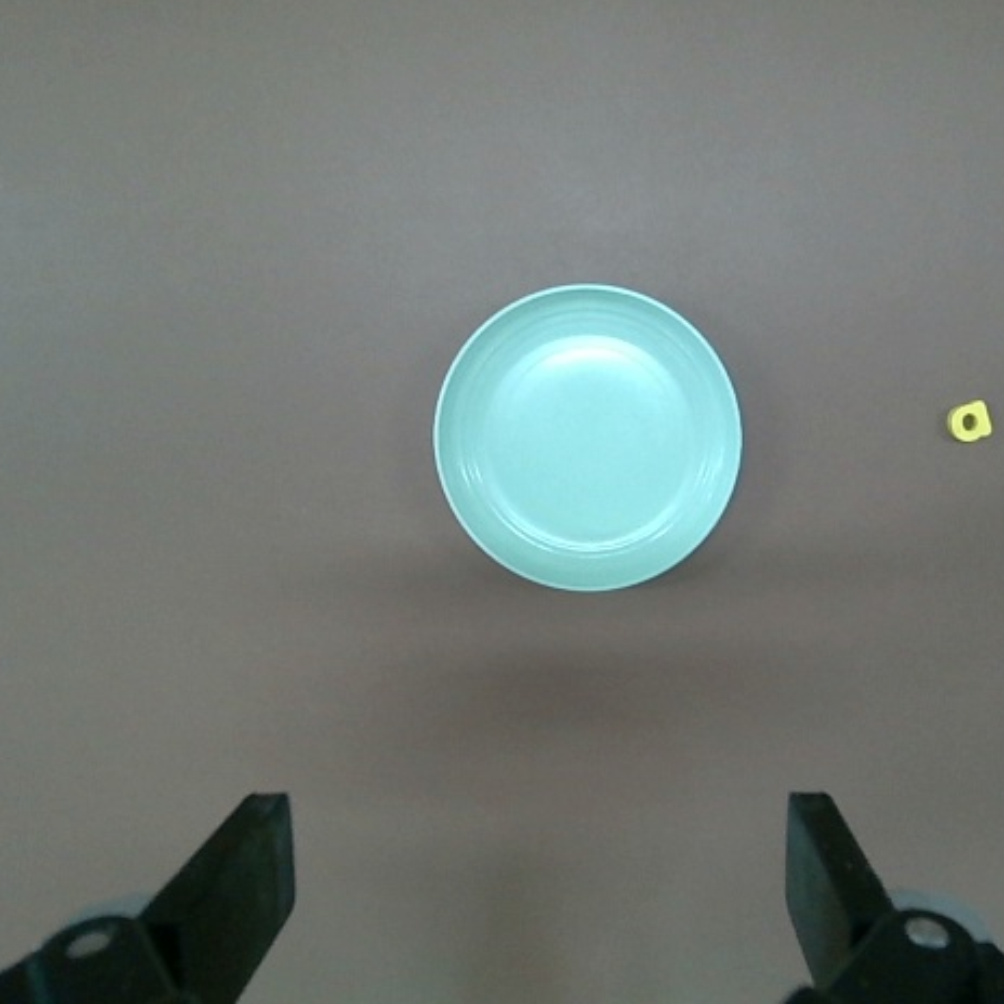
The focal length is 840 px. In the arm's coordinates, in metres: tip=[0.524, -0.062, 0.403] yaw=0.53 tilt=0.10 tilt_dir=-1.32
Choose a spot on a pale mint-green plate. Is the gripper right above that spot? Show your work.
Pale mint-green plate: at (585, 414)
Where the gripper would land: (595, 480)
Error right in the picture ≈ -0.006 m
Error up in the picture ≈ 0.043 m
Picture right, in the arm's axes = (cos(yaw), sin(yaw)) = (cos(0.53), sin(0.53)) = (0.863, 0.506)
Picture up, in the arm's axes = (-sin(yaw), cos(yaw)) = (-0.506, 0.863)
Move = error right · picture right + error up · picture up = -0.006 · (0.863, 0.506) + 0.043 · (-0.506, 0.863) = (-0.027, 0.034) m
Target = tip + move = (0.524, -0.062) + (-0.027, 0.034) = (0.497, -0.028) m
Length of the move = √((-0.027)² + 0.034²) = 0.043 m
Lined up (within 0.02 m)? 0.043 ≥ 0.02, so no
